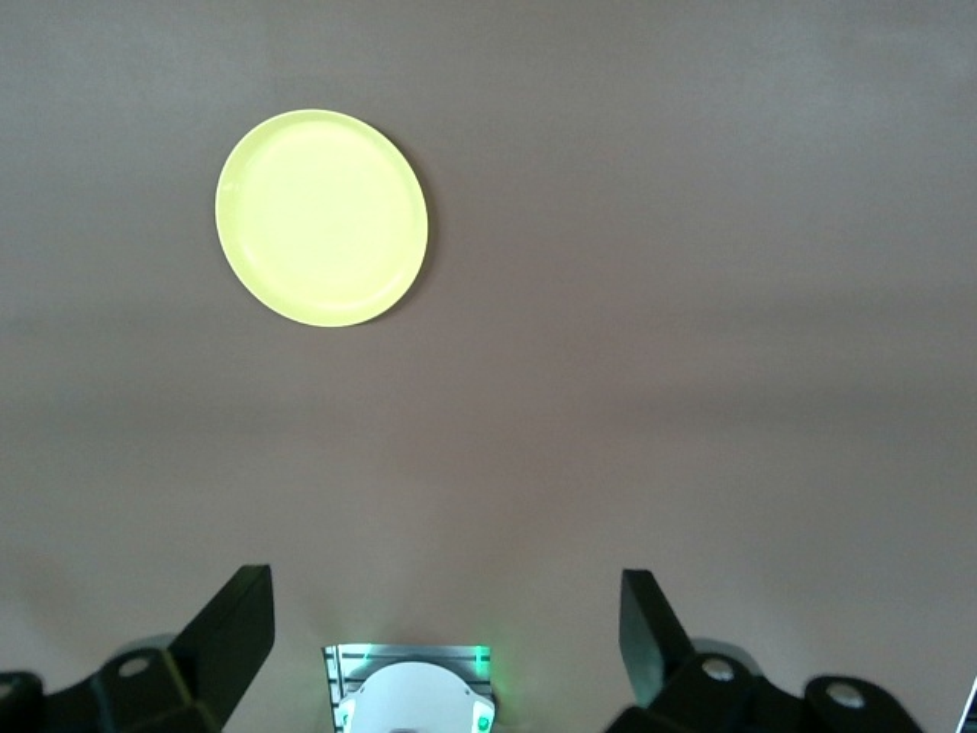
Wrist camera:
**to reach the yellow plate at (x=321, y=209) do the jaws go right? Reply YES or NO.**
NO

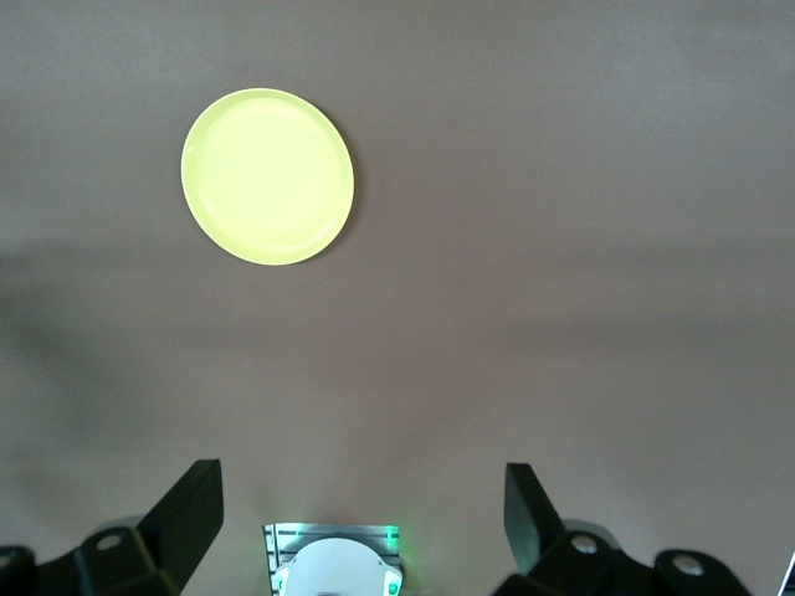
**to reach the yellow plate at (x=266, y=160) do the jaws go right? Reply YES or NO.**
NO

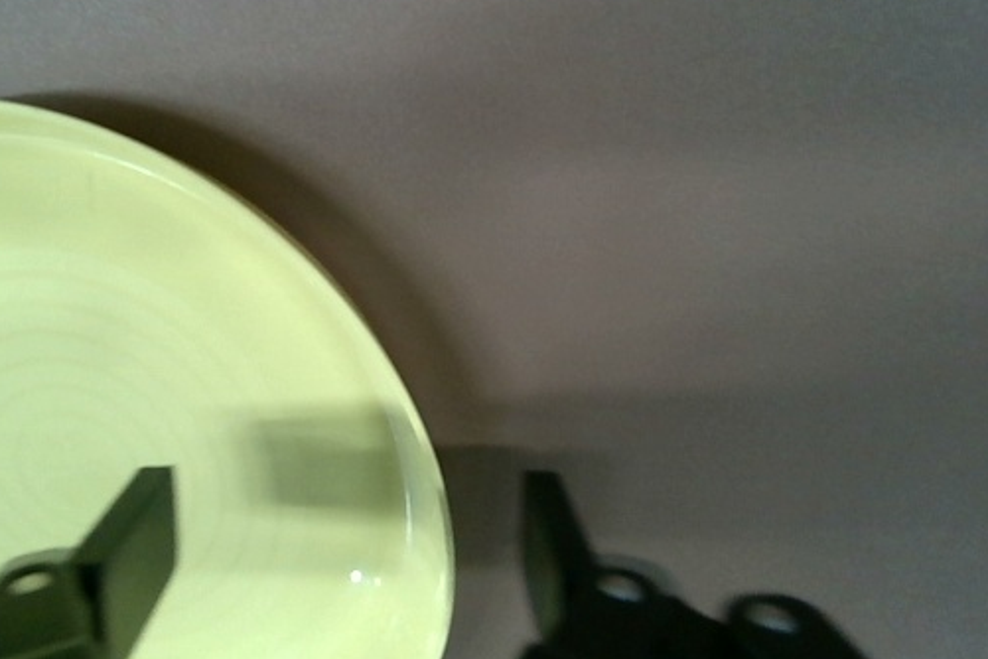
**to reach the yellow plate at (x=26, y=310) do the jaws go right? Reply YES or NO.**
NO

